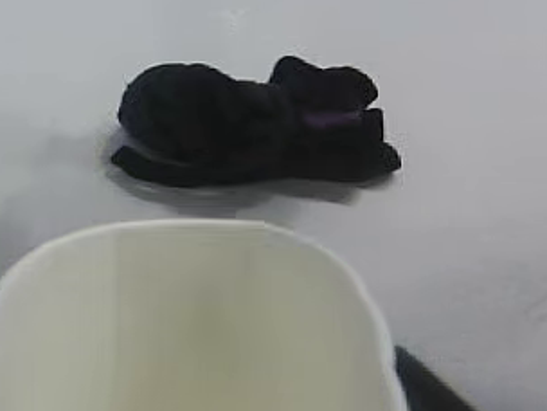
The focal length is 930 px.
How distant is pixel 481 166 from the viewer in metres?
0.414

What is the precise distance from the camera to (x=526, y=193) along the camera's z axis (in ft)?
1.321

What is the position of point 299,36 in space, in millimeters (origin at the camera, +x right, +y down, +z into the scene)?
(13, -87, 482)

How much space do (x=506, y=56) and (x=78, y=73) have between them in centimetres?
21.4

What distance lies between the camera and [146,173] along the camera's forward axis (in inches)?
15.21

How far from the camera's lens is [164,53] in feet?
1.523

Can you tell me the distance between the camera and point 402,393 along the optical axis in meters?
0.105

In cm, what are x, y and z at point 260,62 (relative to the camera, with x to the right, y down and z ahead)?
(-0.7, -7.1, 46.3)

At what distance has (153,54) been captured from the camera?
1.522 feet

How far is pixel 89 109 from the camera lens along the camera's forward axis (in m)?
0.429

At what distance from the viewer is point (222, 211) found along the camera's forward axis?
37.9cm

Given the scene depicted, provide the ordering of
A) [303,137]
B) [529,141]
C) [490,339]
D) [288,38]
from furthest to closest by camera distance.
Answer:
[288,38], [529,141], [303,137], [490,339]

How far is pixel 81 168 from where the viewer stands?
396mm

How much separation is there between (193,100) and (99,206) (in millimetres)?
58

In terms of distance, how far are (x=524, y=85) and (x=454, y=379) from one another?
0.190m

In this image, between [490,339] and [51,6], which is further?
[51,6]

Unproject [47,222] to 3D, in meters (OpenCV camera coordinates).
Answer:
(-0.091, 0.007, 0.368)

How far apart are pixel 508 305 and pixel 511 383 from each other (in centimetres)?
3.7

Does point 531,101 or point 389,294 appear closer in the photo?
point 389,294

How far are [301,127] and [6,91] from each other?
0.152 metres

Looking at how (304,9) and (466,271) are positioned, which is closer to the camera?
(466,271)

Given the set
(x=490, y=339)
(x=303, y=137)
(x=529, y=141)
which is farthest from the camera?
(x=529, y=141)

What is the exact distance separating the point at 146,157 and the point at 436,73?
0.161 metres
